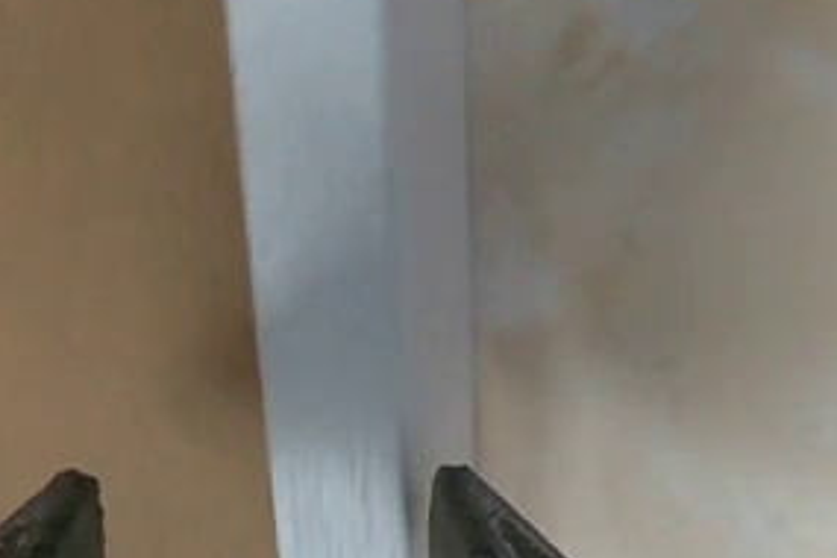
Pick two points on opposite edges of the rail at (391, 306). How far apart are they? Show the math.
Real span ≈ 2.7 cm
Opposite edges: (256, 310), (467, 304)
Span in pixels = √((467 - 256)² + (310 - 304)²) = 211 px
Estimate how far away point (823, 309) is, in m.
0.145
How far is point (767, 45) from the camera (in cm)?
13.7
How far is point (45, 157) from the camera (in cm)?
18.5
